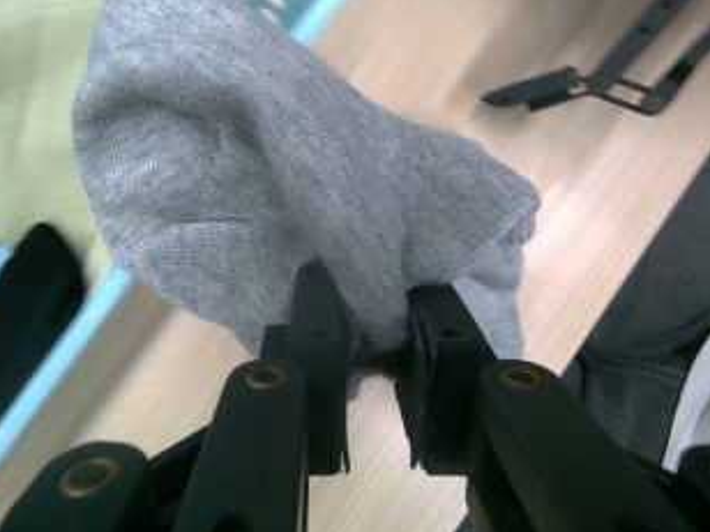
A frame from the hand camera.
> If I'm looking through this camera, how far away is the spot at (284, 401)? (Unit: centimeters) Tell me briefly.
Approximately 6.5 cm.
> If I'm looking through this camera, how far away is the spot at (628, 365)? (Unit: centimeters) Tell me briefly.
Approximately 39.7 cm.
> If I'm looking through this camera, how far away is the spot at (102, 268)? (Unit: centimeters) Tell me briefly.
Approximately 19.0 cm.
